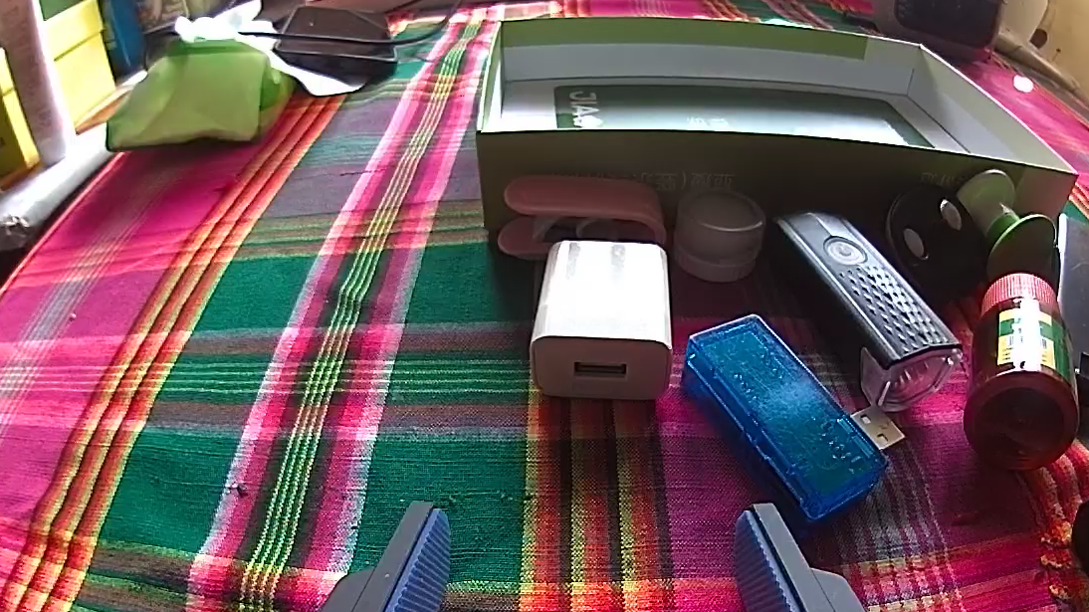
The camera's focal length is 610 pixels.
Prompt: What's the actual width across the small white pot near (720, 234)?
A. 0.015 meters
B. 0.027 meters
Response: B.

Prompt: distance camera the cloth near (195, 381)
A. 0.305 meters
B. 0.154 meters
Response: B.

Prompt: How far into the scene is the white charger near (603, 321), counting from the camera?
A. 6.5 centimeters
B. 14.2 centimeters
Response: B.

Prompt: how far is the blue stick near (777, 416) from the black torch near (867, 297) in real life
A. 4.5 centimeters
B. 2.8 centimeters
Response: A.

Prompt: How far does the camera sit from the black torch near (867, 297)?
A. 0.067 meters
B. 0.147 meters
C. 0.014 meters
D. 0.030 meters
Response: B.

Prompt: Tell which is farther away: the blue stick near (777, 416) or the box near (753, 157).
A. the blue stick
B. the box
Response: B.

